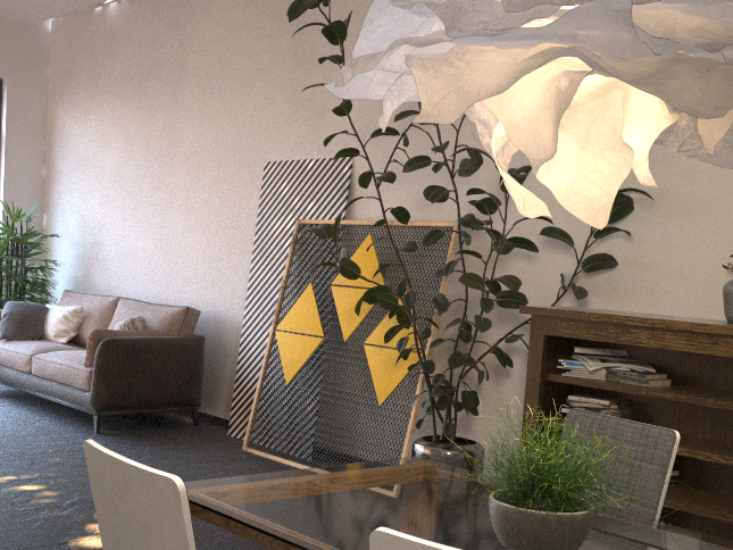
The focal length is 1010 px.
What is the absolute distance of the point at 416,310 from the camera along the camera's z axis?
245 inches

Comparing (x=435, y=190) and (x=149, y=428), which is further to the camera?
(x=149, y=428)

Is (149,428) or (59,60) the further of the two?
(59,60)

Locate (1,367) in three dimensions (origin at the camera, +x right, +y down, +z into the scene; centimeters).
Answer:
(-306, 77, 822)

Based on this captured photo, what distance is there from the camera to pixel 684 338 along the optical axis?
14.6ft

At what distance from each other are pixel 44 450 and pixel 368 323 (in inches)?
88.2

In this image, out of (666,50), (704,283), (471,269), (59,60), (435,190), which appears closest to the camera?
(666,50)

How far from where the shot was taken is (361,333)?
6583mm

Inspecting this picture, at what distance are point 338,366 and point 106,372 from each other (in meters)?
1.79

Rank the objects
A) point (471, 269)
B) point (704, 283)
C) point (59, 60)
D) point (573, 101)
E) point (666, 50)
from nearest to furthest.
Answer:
point (666, 50) → point (573, 101) → point (704, 283) → point (471, 269) → point (59, 60)

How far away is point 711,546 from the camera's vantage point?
2.45 m

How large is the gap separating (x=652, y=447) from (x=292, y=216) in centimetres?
443

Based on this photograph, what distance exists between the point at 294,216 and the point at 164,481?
524 centimetres

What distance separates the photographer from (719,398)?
4457mm

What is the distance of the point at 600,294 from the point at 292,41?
10.3 feet

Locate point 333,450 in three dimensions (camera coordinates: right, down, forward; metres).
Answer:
(-0.20, 1.09, 6.17)

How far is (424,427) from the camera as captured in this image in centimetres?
614

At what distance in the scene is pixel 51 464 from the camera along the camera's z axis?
592cm

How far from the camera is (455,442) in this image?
18.4 ft

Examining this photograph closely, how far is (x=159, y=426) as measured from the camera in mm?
7452

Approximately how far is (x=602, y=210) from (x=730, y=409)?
2.50 meters

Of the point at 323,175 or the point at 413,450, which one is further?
the point at 323,175

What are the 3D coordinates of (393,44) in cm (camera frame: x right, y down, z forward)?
(5, -46, 207)
